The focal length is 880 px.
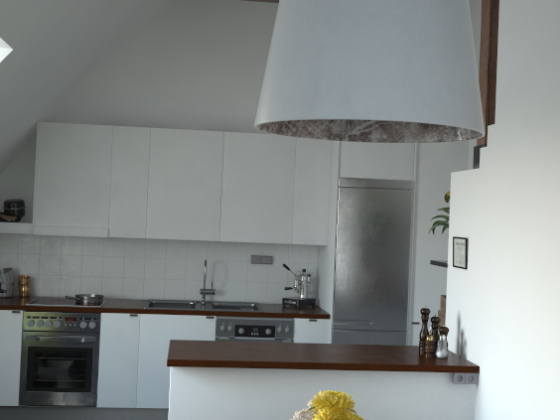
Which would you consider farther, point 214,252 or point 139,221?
point 214,252

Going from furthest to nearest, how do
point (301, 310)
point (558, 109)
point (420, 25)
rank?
1. point (301, 310)
2. point (558, 109)
3. point (420, 25)

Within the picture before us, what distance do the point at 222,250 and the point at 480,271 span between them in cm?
329

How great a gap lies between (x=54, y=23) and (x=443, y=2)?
350cm

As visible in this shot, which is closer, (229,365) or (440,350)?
(229,365)

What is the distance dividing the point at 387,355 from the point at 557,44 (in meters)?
2.02

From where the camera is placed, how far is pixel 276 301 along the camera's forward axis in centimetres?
775

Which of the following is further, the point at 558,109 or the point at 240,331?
the point at 240,331

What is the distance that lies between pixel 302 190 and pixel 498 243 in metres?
2.94

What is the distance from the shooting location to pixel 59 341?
6.79 m

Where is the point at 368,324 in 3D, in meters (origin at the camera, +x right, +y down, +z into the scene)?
(0.71, 0.91, 7.06)

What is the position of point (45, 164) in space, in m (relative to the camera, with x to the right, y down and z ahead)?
(-1.89, -0.37, 7.10)

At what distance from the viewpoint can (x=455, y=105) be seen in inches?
95.1

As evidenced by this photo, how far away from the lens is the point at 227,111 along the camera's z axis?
772cm

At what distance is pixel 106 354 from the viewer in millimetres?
6866

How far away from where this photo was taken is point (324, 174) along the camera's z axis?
7333 mm

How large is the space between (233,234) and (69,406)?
6.09 ft

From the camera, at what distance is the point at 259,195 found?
728cm

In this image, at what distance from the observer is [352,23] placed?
239cm

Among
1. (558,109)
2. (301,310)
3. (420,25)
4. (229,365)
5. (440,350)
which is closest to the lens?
(420,25)

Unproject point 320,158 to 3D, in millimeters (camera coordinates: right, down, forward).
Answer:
(336, -431, 7332)

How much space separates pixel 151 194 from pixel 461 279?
298 centimetres

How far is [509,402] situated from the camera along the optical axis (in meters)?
4.31
